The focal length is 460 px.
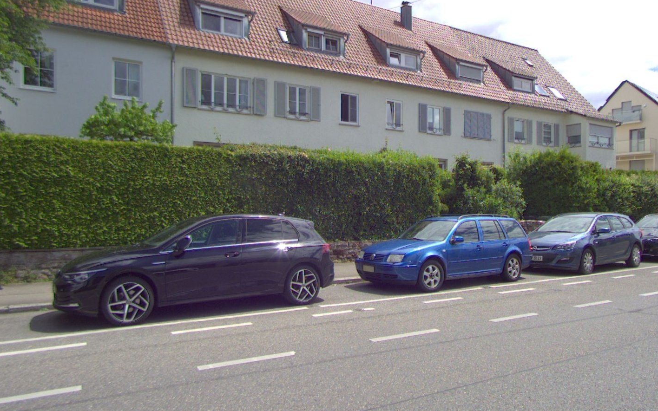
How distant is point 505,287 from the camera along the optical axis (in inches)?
347

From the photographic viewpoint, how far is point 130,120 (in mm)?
13390

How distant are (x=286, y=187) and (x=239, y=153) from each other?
1.46 m

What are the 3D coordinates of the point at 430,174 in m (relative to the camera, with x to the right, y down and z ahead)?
(3.17, -0.92, 14.22)

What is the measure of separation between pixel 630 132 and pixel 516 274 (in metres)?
40.0

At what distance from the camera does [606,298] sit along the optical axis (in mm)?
7669

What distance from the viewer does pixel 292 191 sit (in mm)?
11773

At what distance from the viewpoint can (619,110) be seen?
42.5 m

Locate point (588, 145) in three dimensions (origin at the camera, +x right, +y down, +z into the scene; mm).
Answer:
(17461, -3871, 30478)

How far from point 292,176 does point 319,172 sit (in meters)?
0.77

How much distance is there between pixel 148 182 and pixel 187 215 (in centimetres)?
107

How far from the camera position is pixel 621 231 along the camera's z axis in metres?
12.5

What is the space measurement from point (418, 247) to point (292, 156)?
4523 millimetres

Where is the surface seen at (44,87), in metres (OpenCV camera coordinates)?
(-9.99, -3.98, 16.24)

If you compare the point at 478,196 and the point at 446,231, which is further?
the point at 478,196

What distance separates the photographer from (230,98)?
23.3m

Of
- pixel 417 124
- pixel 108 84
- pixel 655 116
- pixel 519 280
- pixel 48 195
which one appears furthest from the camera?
pixel 655 116

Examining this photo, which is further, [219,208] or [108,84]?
[108,84]

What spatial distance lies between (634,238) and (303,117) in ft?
45.6

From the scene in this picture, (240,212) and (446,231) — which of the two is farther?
(240,212)

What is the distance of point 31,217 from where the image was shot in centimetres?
894

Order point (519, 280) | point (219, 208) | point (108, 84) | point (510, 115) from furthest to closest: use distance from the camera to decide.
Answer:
point (510, 115)
point (108, 84)
point (219, 208)
point (519, 280)

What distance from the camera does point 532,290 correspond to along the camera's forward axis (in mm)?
8360
